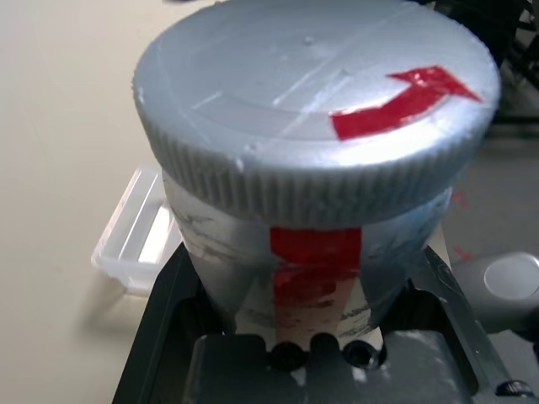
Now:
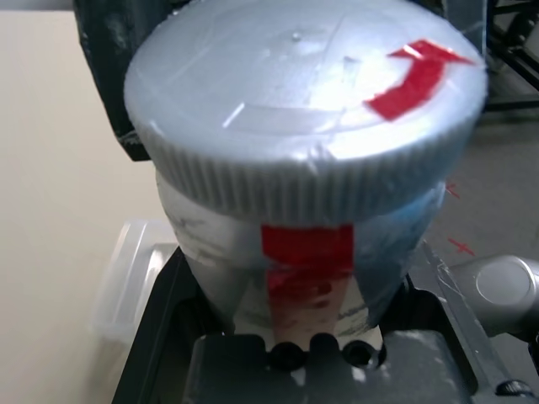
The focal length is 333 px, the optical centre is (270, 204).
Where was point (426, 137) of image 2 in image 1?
moved
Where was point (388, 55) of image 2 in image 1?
moved
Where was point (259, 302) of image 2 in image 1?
on the gripper
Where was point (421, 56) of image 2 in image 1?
moved
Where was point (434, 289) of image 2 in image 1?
on the gripper
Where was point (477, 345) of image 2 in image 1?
on the gripper
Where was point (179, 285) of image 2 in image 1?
on the gripper
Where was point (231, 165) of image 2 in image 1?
moved
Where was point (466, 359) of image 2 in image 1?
on the gripper
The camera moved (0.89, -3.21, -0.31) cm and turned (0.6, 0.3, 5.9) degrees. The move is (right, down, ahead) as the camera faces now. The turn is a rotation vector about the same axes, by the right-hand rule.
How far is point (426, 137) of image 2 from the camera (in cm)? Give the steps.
Same point in image 1: it moved, so can't triangulate
Depth ≈ 4.5 cm
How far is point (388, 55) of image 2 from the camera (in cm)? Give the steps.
Same point in image 1: it moved, so can't triangulate
Depth ≈ 5.3 cm
